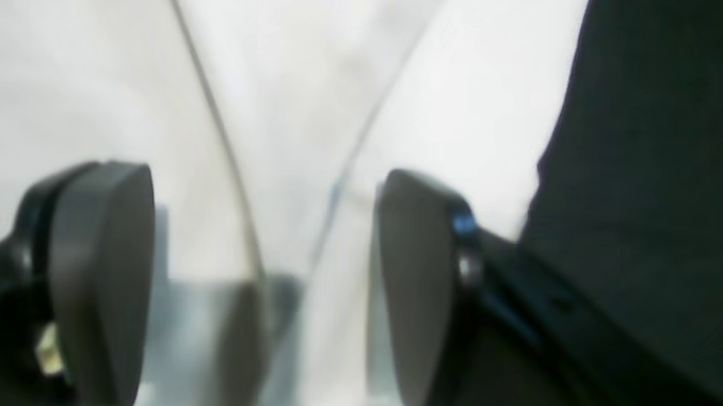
Question: How far away does the spot at x=321, y=21 sit from the point where this was shot (cm)?
Answer: 14.9 cm

Question: dist the spot at x=240, y=48 to the spot at x=61, y=212 (cm)?
Answer: 7.5 cm

Question: How far off is the spot at x=462, y=74 from whoever took this picture (cm)?
Answer: 15.6 cm

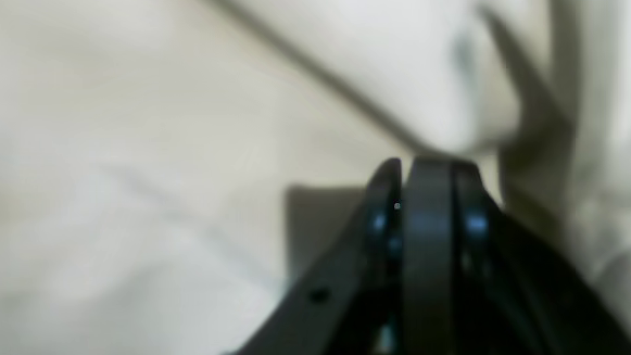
Question: How far away does the spot at x=437, y=166 sit from the point where this was shot (cm)?
Answer: 10.2 cm

Question: dist the spot at x=437, y=166 to the spot at x=213, y=112 (cm)?
Answer: 4.6 cm

Question: How far off is the spot at x=213, y=112 from whoever took this picture (cm)?
Answer: 12.2 cm

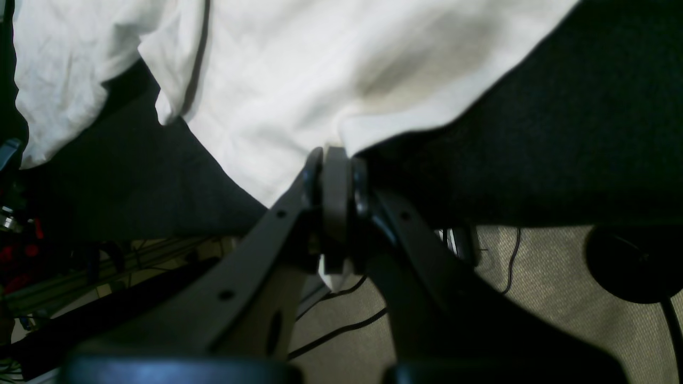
Question: How far away does the spot at x=170, y=171 sit from the point where this was shot (cm)?
Answer: 20.0 cm

Question: dist the spot at x=434, y=44 to the spot at x=170, y=171 (cm)?
Answer: 18.7 cm

Question: How far off is the spot at x=386, y=232 from whoever took this picture (cm)?
Answer: 8.2 cm

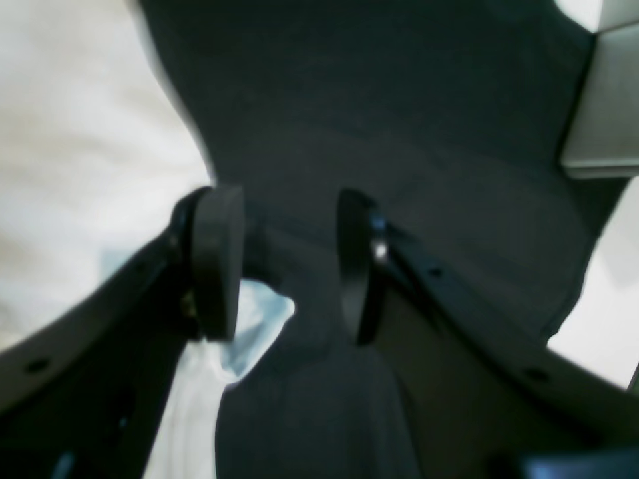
Question: How far away does the spot at x=321, y=29 sit from the point where this was shot (cm)?
Answer: 20.8 cm

Question: dist the spot at x=556, y=263 to the spot at x=627, y=277 (cm)?
Answer: 9.9 cm

Question: How far off is the spot at x=556, y=263 from whoever took this picture (cm)?
Answer: 31.5 cm

